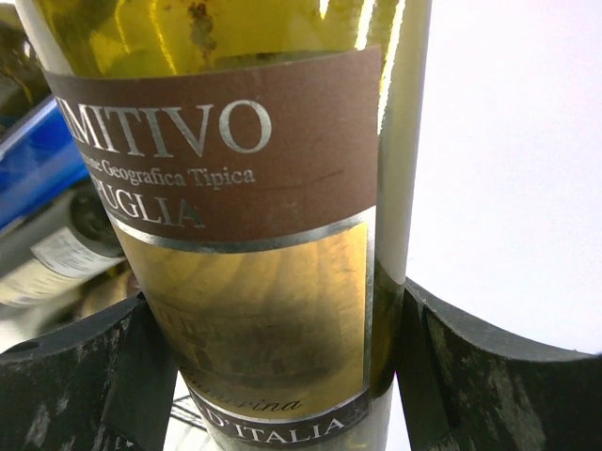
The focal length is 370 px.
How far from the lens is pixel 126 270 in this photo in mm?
338

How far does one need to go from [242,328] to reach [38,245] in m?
0.287

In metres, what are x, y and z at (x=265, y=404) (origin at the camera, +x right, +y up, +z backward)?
(-0.010, -0.044, -0.092)

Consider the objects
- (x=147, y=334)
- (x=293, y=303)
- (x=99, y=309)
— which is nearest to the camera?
(x=293, y=303)

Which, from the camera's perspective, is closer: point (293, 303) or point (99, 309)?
point (293, 303)

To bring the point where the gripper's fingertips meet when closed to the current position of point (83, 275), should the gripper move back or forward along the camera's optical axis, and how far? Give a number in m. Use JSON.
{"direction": "forward", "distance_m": 0.163}

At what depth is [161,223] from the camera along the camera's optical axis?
0.065 metres

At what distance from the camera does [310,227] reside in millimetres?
64

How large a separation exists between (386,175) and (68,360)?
69 millimetres

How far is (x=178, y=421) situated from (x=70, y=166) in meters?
0.369

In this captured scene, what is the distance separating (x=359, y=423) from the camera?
108mm

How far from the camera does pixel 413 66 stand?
0.207 feet

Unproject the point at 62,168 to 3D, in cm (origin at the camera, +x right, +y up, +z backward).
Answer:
(-19.7, 4.8, -29.9)

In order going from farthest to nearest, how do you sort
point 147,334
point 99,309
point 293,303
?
point 99,309 → point 147,334 → point 293,303

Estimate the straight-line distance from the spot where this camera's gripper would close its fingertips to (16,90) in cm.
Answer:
28.8

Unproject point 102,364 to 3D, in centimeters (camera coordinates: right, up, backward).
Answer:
(-4.4, -3.0, -8.1)

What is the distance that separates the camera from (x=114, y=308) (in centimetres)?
10.2

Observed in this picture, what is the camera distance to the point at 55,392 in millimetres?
66

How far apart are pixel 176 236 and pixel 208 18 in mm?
36

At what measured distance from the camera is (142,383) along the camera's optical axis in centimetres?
9.9

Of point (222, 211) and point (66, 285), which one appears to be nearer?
point (222, 211)

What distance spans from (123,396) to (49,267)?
0.261 metres

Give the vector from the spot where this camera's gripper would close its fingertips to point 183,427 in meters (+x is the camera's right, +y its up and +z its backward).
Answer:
(-0.157, -0.253, -0.348)

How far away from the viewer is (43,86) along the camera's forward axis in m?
0.294

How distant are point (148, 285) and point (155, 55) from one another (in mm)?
51

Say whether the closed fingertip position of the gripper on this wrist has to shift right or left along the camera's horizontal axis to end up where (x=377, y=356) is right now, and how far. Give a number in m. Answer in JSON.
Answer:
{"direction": "right", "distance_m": 0.026}

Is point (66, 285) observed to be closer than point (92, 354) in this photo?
No
